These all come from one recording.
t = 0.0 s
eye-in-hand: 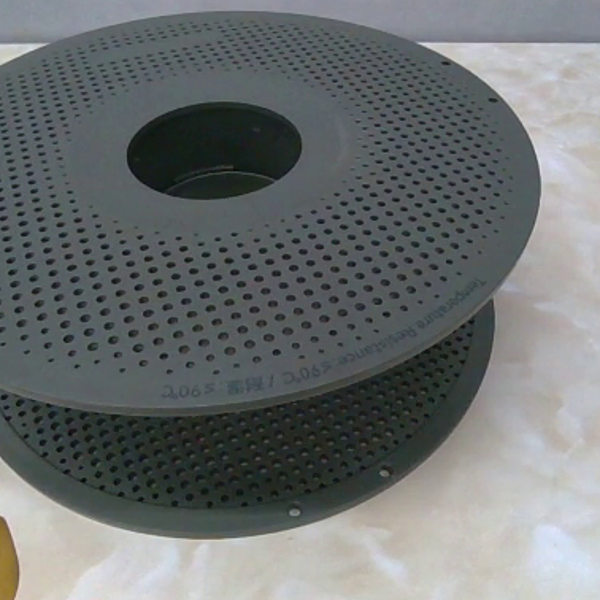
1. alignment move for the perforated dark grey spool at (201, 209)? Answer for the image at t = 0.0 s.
Left by 33 millimetres, up by 22 millimetres
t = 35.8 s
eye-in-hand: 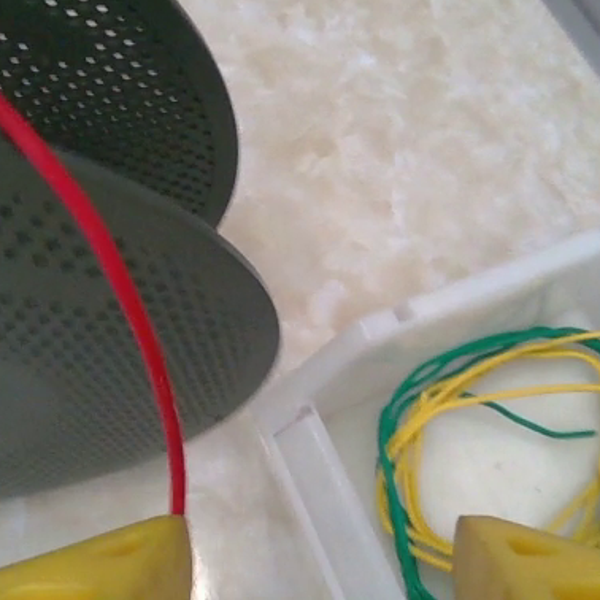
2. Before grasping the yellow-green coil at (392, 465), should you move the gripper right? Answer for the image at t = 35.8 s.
Yes
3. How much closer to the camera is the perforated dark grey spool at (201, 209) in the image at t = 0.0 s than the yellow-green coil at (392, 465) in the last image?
75 millimetres
